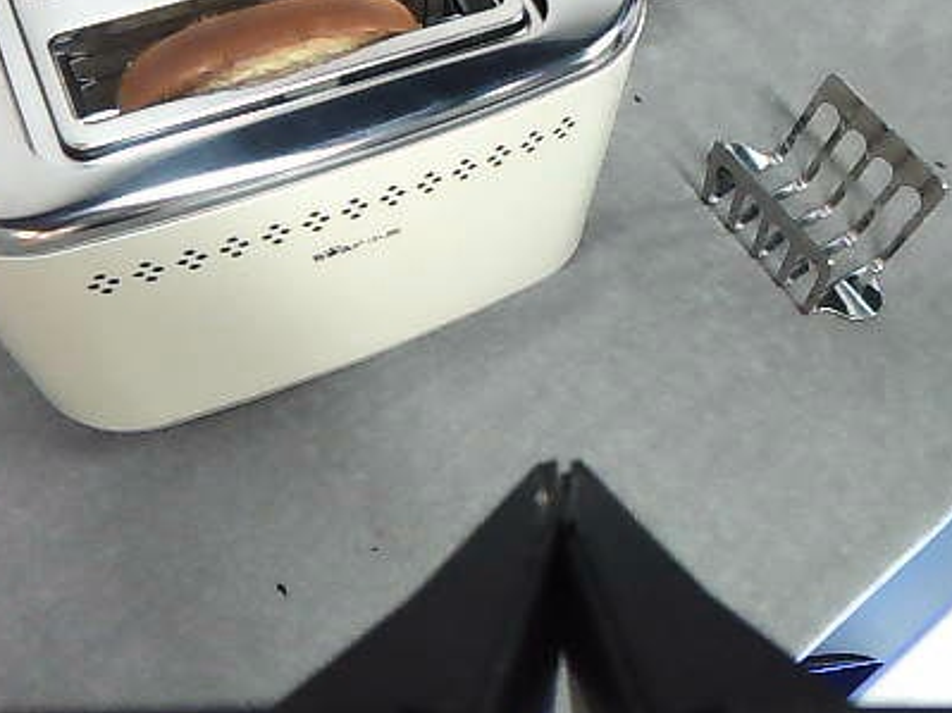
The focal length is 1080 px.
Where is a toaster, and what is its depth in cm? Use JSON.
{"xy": [177, 258], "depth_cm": 33.2}
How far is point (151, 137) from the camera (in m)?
0.312
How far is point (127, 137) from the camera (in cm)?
31.1
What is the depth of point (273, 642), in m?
0.429
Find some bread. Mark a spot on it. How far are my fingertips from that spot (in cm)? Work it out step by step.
Where the fingertips would meet: pixel (559, 496), depth ≈ 13.3 cm
Bread: pixel (268, 39), depth ≈ 32.7 cm
Ahead = object depth - fingertip depth = 32.7 - 13.3 = 19.4 cm
Right of the fingertips ≈ -8.8 cm
Down from the fingertips ≈ -9.9 cm
Total distance = sqrt(ahead^2 + right^2 + down^2) = sqrt(19.4^2 + (-8.8)^2 + (-9.9)^2) = 23.5 cm
